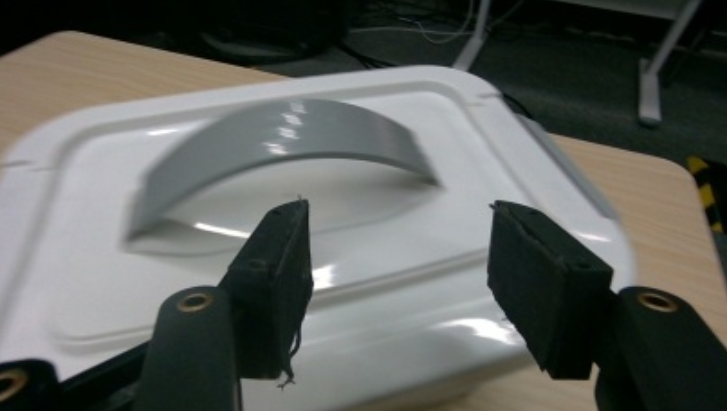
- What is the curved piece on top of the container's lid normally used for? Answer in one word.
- Lifting
- Distance from camera: which is greater, the point at (491, 348) or the point at (388, 60)?
- The point at (388, 60).
- nearer the camera? the point at (224, 20) or the point at (711, 283)
- The point at (711, 283).
- Is distance camera to the lid near (103, 258) smaller than 8 cm?
- No.
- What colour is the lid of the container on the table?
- The lid is white.
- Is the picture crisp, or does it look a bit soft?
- The picture looks a bit soft and blurry.
